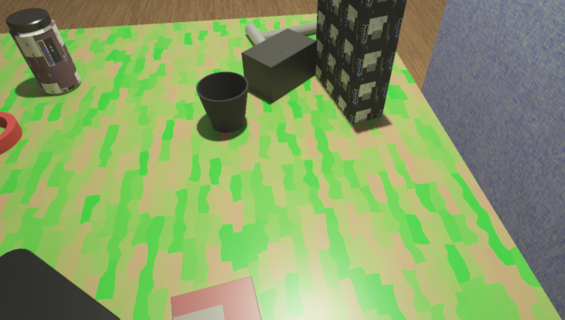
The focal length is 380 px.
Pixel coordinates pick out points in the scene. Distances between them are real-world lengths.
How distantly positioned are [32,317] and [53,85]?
47.0 centimetres

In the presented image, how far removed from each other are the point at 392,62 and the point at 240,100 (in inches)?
10.11

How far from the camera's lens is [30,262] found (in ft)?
1.634

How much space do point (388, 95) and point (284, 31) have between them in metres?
0.244

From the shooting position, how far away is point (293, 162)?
0.626m

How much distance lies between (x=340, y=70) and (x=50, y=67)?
1.764 ft

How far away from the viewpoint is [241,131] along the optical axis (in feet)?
2.238

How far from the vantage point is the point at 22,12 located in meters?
0.700

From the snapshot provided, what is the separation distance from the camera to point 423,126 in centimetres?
68.2

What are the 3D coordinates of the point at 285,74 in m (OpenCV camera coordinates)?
(0.005, -0.161, 0.722)

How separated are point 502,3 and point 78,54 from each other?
0.936 meters

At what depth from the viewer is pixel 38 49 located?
0.698 m

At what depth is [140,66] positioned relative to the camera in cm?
84.0

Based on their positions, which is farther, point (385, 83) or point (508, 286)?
point (385, 83)

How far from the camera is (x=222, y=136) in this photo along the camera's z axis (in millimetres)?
675

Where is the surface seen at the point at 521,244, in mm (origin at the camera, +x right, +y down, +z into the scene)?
(517, 183, 817)

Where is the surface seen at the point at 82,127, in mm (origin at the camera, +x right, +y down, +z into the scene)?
(-359, -58, 699)

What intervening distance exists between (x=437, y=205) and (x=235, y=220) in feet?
0.973

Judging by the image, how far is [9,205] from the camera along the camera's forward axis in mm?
577
